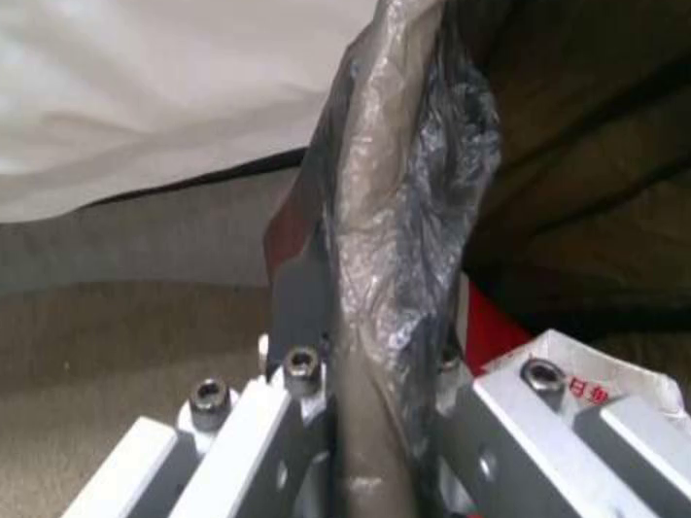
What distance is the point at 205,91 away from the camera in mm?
296

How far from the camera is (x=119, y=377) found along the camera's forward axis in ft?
1.801

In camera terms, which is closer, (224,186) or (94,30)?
(94,30)

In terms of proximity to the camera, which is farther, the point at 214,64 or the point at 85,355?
the point at 85,355

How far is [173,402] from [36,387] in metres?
0.167

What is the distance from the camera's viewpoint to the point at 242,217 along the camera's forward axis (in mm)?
521

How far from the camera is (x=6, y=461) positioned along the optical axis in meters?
0.494

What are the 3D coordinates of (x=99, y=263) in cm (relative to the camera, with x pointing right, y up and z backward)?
(-30.7, -0.5, -56.5)

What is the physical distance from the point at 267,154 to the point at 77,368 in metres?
0.358

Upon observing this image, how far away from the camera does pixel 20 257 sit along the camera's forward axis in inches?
21.13

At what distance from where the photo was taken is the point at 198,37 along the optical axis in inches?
10.62

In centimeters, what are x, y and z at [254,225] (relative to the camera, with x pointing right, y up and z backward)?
(-10.5, 2.8, -53.2)

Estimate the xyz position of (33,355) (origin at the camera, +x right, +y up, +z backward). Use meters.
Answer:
(-0.384, -0.090, -0.552)

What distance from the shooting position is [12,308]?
1.892 ft

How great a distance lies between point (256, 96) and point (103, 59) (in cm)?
9.4

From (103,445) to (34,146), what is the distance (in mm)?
314

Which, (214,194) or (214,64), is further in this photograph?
(214,194)

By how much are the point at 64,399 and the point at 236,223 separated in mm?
258

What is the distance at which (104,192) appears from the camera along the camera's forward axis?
36.3 cm

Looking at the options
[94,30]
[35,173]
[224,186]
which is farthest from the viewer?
[224,186]

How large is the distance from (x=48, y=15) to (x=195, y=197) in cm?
25.9

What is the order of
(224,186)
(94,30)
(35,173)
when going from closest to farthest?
(94,30), (35,173), (224,186)

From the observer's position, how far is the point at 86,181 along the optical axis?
0.343 m
